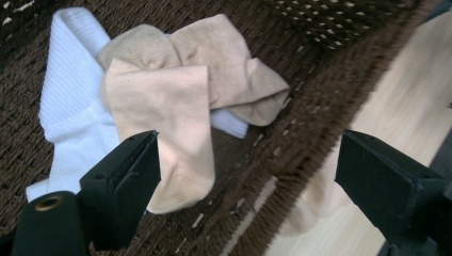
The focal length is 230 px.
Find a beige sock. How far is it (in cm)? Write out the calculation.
Pixel: (252, 89)
Edges: (186, 27), (272, 120)
Span in pixels = √((272 - 186)² + (120 - 27)²) = 127 px
Actual span ≈ 11.6 cm
Distance from the camera = focal length · actual span / span in pixels = 230 · 11.6 / 127 = 21.0 cm
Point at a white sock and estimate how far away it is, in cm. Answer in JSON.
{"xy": [77, 122], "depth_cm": 19.6}
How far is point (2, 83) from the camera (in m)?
0.204
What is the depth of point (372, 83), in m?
0.137
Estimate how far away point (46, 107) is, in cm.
18.6
